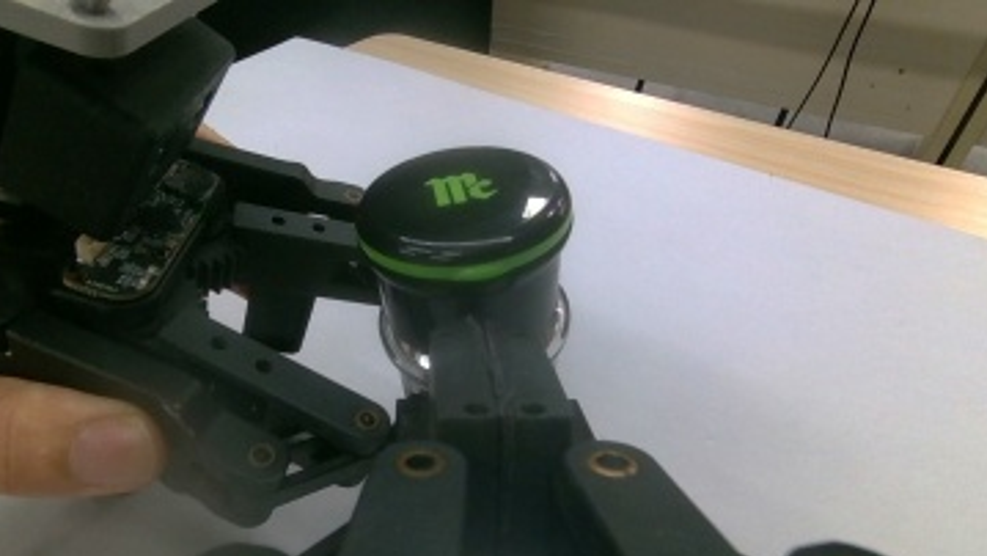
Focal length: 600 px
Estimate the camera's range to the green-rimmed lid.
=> ~0.109 metres
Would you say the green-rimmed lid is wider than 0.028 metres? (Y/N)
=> Y
